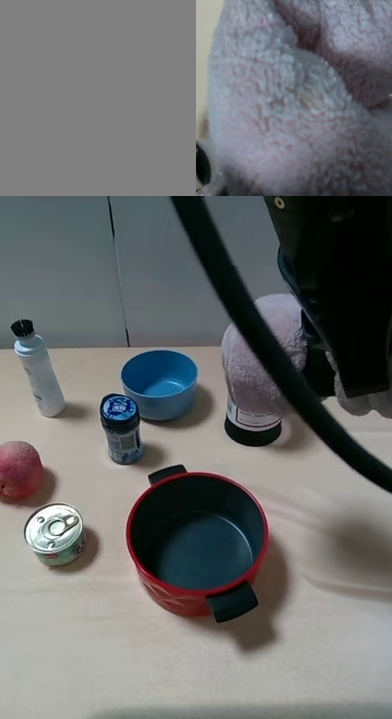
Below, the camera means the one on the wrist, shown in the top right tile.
Is the point at (210, 7) more distant from the camera than 28 inches? Return a boolean.
false

What is the distance between the point at (206, 152) and the point at (207, 34), measured point to point?
8.4 inches

I wonder if the point at (206, 152) is further away from the camera than the point at (201, 19). Return a boolean.
false

Estimate the real-world distance between the point at (210, 7) and the point at (196, 107).
6.6 inches

Tell me the distance between the camera and the point at (207, 34).
18.8 inches

